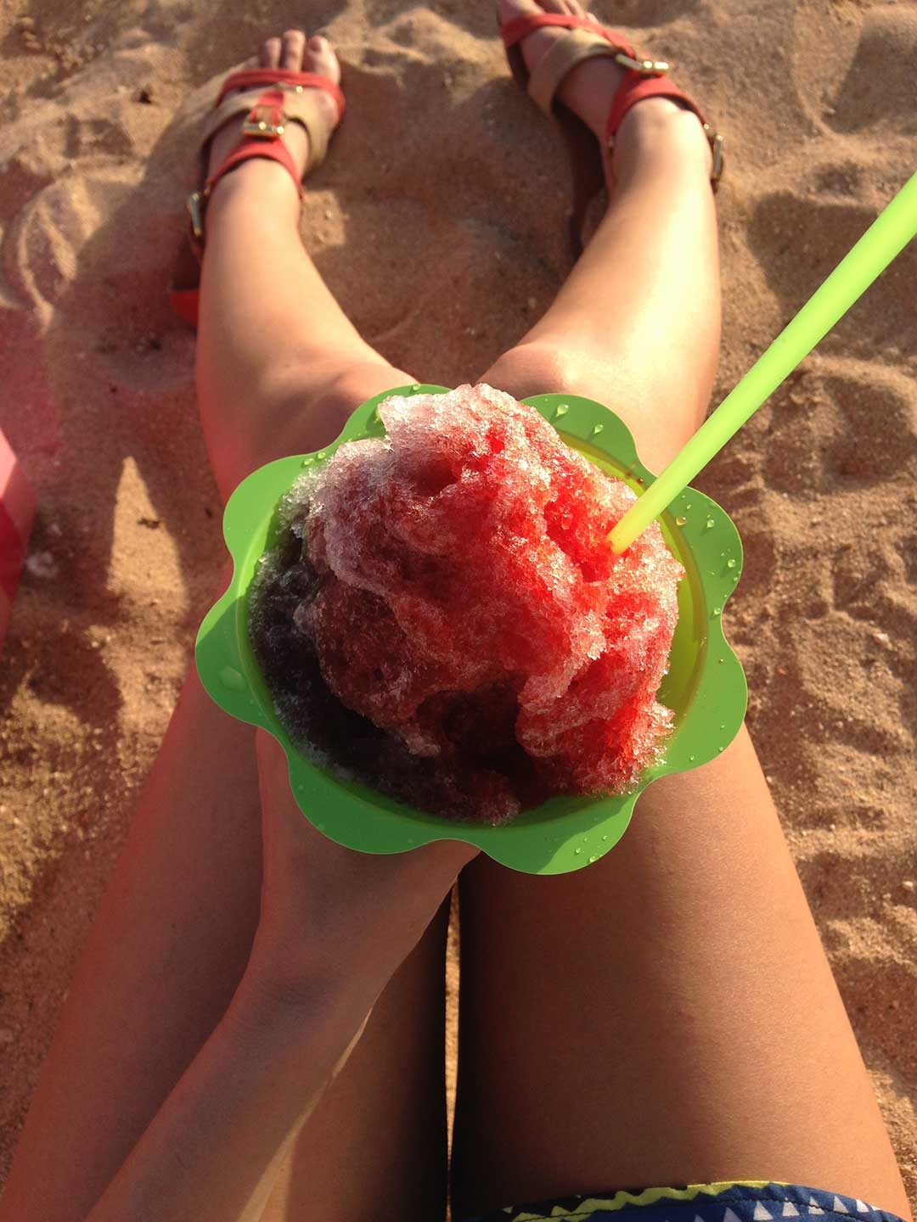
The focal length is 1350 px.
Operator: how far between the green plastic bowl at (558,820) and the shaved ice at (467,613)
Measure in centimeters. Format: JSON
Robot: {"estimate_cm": 6.4}
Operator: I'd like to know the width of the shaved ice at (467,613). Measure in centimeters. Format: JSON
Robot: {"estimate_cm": 12.3}
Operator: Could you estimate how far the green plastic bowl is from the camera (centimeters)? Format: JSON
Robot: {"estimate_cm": 37.3}
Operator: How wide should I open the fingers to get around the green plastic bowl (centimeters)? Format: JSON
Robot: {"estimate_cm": 15.1}
